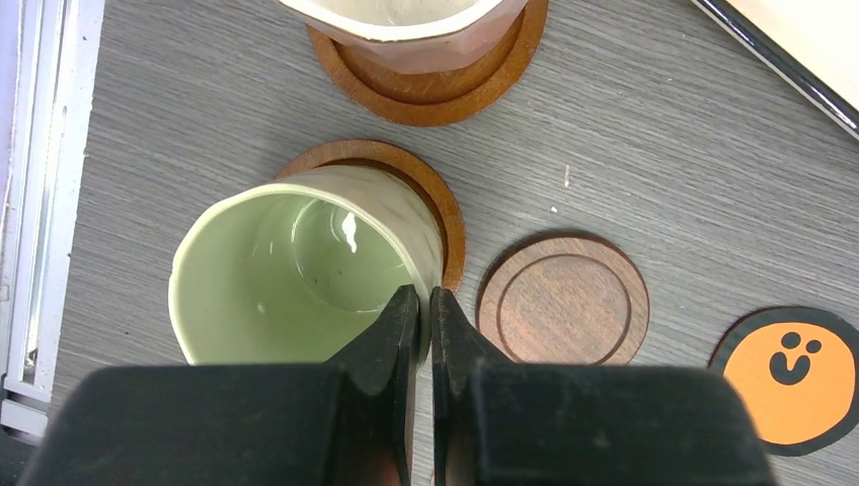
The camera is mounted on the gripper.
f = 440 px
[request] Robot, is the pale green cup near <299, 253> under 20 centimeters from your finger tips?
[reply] yes
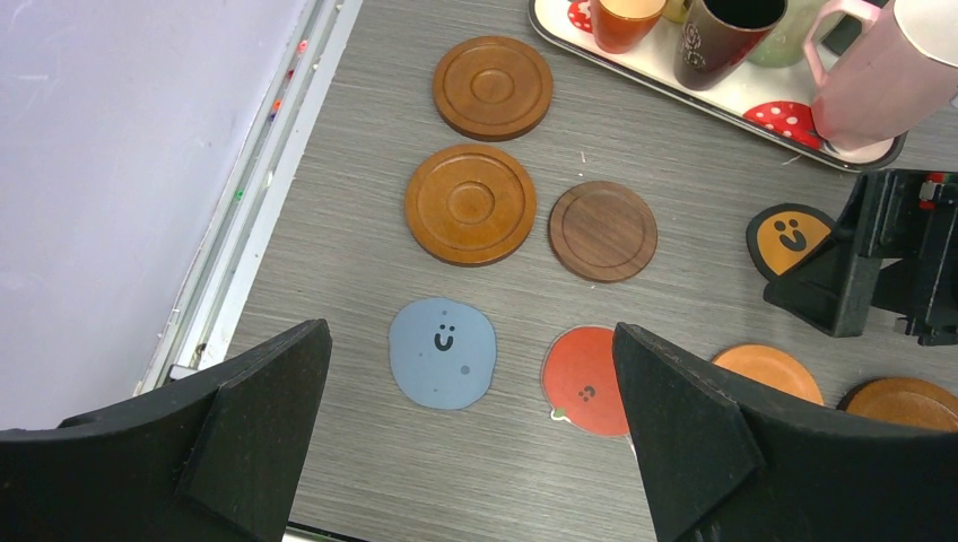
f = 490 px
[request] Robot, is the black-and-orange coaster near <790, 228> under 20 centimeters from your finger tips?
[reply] no
